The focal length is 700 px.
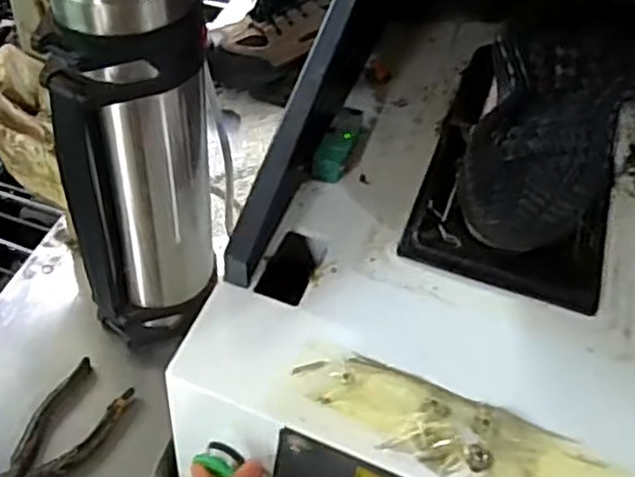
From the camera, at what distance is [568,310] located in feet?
1.90

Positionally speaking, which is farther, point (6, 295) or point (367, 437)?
point (6, 295)

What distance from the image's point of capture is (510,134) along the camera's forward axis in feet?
1.90

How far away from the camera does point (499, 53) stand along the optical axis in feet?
2.13

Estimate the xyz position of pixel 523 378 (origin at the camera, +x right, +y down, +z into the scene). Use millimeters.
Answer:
(141, 97, 537)

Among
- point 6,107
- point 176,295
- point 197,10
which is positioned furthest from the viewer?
point 176,295

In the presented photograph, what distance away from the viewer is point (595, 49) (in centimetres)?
65.6

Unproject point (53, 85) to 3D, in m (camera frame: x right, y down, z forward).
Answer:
(-0.191, -0.110, 0.477)

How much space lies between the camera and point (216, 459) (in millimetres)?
543

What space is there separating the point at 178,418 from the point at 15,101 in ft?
1.07

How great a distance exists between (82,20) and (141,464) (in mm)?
383

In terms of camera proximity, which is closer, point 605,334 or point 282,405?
point 282,405

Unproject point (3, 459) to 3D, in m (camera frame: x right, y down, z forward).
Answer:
(-0.280, 0.197, 0.600)

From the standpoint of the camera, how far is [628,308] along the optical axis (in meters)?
0.59

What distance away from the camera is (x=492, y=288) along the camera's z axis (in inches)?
23.10

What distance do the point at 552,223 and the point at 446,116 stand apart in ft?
0.73

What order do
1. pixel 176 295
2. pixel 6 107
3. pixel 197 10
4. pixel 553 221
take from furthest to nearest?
pixel 176 295 > pixel 6 107 > pixel 553 221 > pixel 197 10

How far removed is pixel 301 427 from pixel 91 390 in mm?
255

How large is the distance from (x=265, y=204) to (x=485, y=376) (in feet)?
0.67

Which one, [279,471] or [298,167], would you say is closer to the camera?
[279,471]

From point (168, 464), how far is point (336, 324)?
8.34 inches

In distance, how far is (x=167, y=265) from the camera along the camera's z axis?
653 mm

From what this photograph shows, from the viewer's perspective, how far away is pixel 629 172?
2.289 feet
